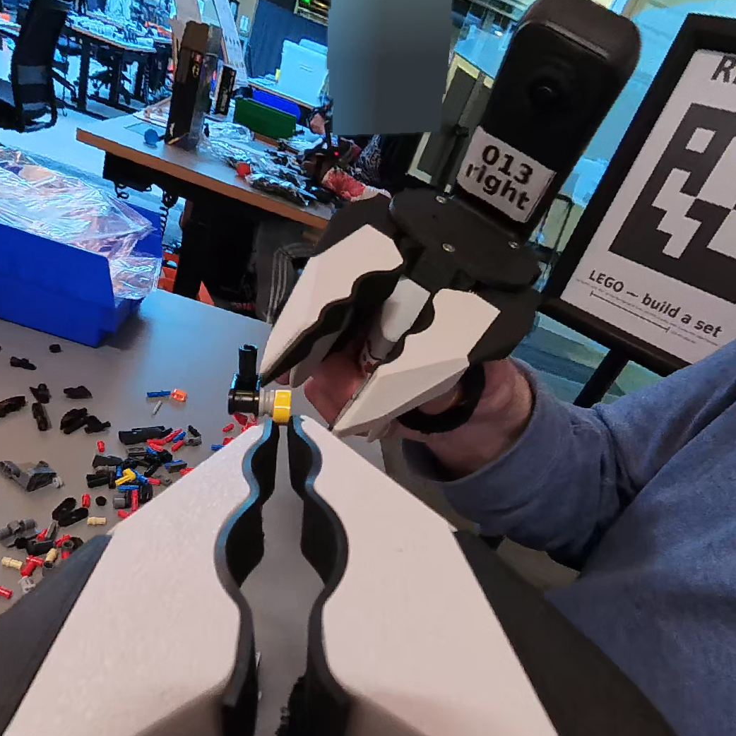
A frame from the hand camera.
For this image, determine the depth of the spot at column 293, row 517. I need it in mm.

461 mm

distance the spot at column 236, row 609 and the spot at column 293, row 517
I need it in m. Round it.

0.40 m

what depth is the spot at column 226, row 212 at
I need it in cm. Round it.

179 cm

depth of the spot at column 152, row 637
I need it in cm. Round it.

7 cm

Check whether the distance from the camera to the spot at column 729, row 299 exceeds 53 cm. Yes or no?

Yes

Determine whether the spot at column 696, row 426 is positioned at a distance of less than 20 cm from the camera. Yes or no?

No

